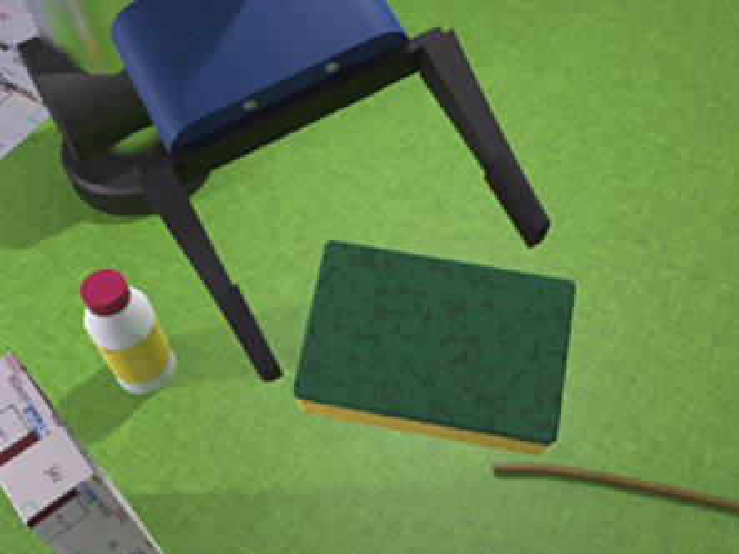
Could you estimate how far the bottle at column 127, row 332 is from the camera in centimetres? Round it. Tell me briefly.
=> That's 58 cm.
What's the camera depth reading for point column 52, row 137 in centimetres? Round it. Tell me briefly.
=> 80 cm from the camera.
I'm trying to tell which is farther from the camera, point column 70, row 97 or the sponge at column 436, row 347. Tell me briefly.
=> I'd go with point column 70, row 97.
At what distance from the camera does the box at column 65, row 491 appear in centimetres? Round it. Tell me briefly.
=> It's roughly 39 cm from the lens.
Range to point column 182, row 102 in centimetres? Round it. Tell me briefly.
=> Approximately 32 cm.
